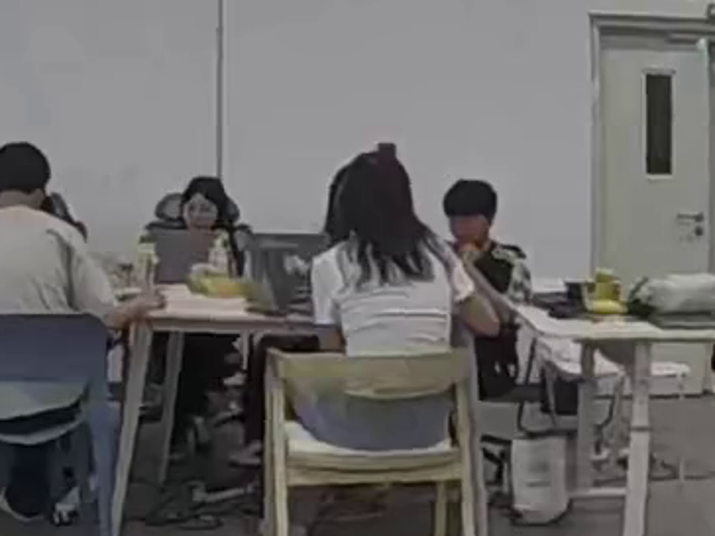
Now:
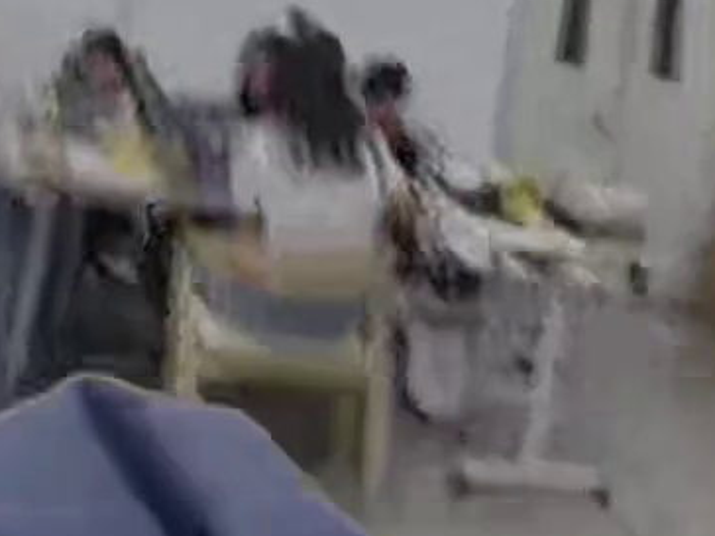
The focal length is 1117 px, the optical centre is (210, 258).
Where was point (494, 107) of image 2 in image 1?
[588, 224]
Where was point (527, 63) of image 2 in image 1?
[616, 177]
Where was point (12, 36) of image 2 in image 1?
[107, 190]
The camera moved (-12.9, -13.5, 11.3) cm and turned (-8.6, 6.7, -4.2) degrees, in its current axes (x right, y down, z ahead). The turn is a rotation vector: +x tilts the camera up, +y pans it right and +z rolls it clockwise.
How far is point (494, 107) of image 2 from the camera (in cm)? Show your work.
Match in image 1: (588, 224)
Lens distortion: too large to triangulate
Estimated depth ≈ 604.2 cm
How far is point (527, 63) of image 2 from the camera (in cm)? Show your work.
Match in image 1: (616, 177)
Lens distortion: too large to triangulate
Estimated depth ≈ 609.9 cm
